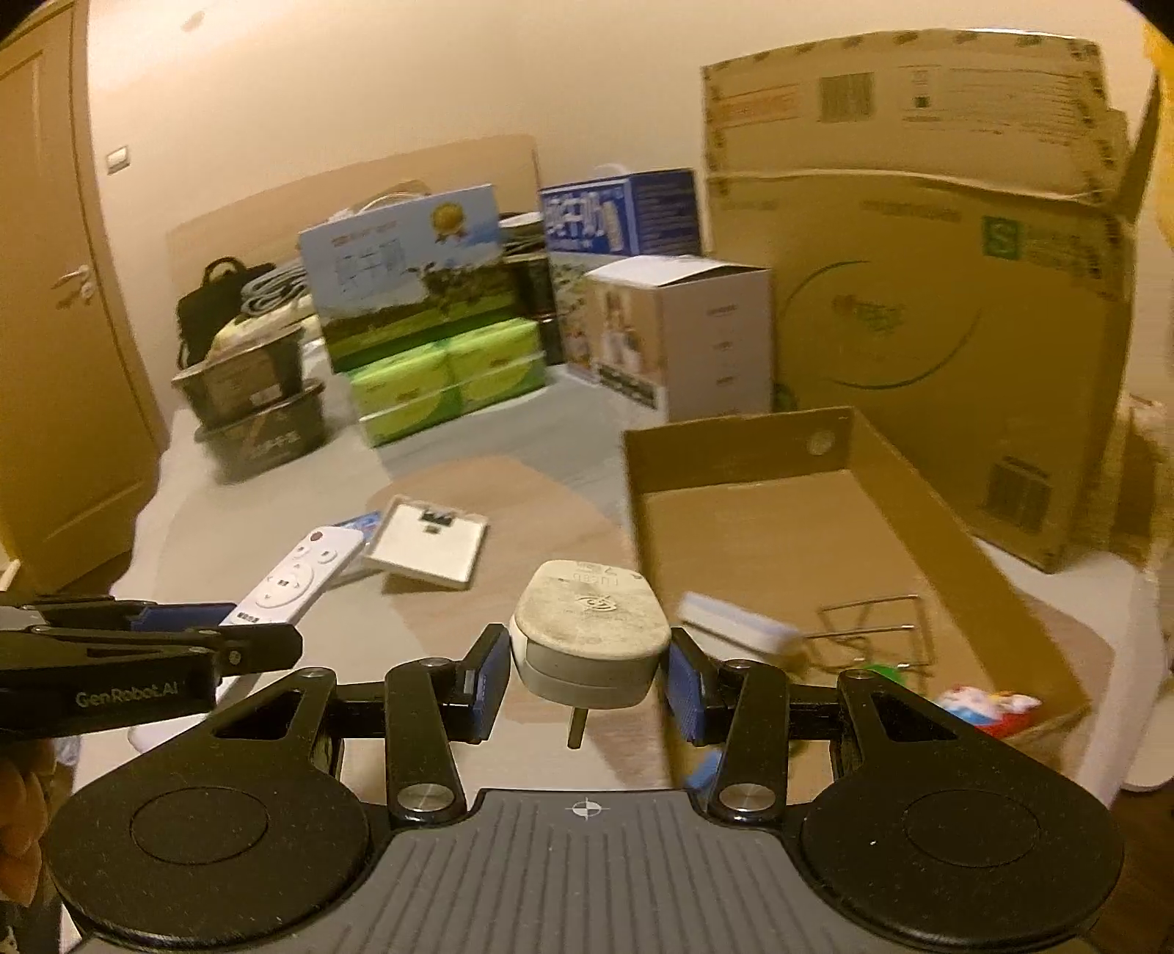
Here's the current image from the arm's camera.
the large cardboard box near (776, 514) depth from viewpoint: 435 mm
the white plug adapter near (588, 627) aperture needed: 41 mm
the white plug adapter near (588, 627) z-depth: 129 mm
